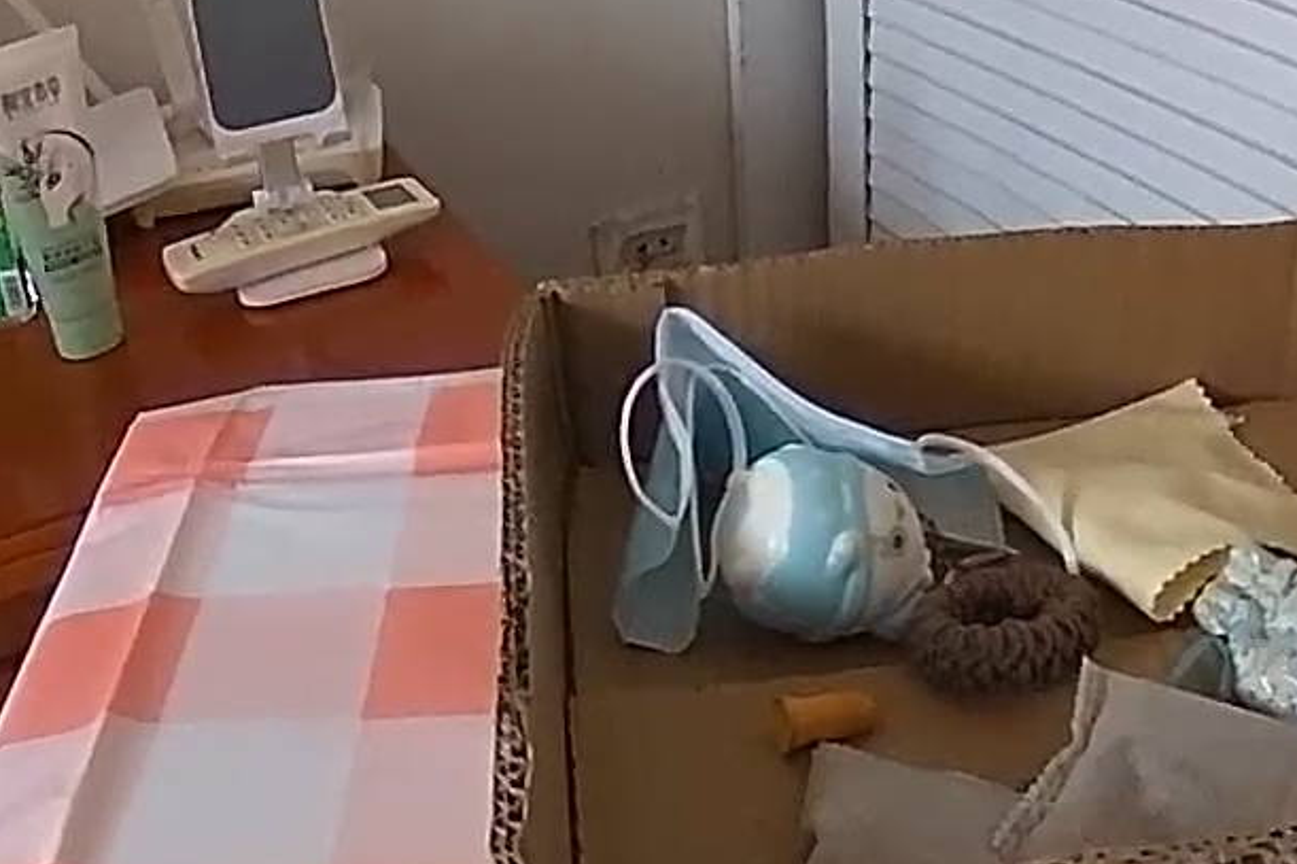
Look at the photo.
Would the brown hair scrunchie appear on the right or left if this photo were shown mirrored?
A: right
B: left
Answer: B
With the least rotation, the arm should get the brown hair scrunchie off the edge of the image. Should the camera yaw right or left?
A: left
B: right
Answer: A
